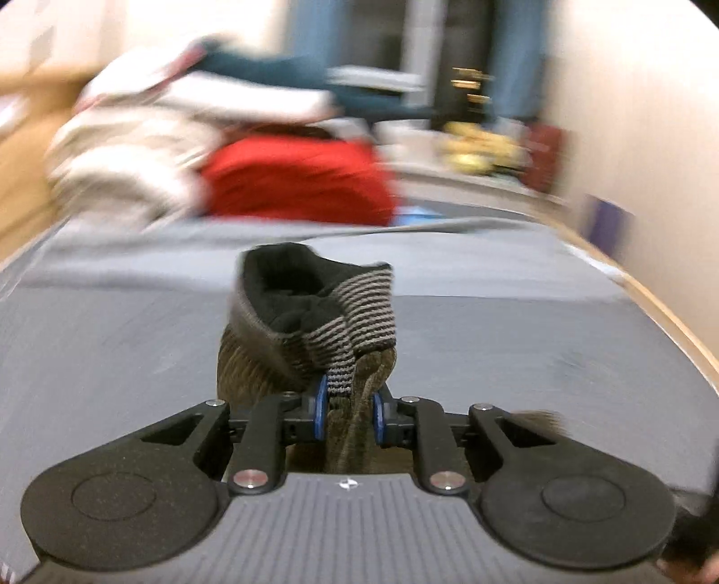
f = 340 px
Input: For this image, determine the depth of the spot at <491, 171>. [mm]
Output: 1512
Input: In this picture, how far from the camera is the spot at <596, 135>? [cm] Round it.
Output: 126
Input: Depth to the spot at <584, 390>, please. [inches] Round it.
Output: 19
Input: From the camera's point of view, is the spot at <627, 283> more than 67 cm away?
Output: yes
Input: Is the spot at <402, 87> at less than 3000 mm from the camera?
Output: yes
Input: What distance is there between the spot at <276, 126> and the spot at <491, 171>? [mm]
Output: 1116
